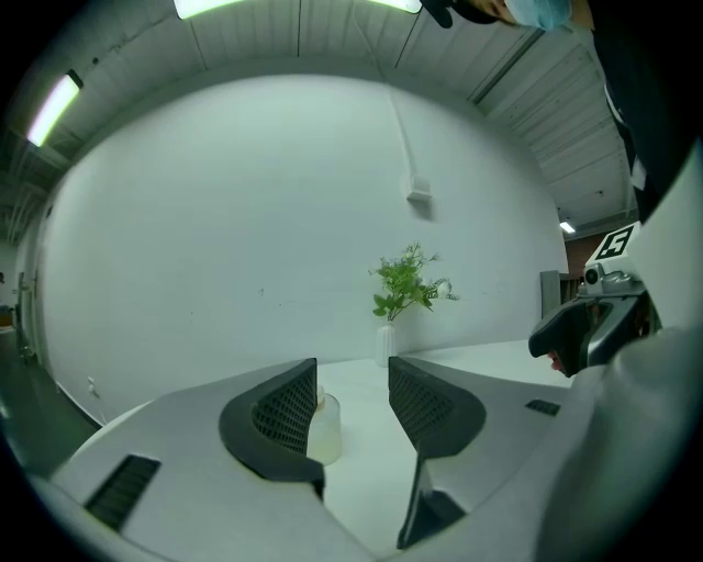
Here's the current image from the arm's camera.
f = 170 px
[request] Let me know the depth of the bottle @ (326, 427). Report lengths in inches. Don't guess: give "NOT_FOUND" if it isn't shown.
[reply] 6.0 in
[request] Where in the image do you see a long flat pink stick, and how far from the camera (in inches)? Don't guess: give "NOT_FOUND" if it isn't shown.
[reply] NOT_FOUND
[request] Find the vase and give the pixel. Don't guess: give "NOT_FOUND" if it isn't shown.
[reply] (388, 343)
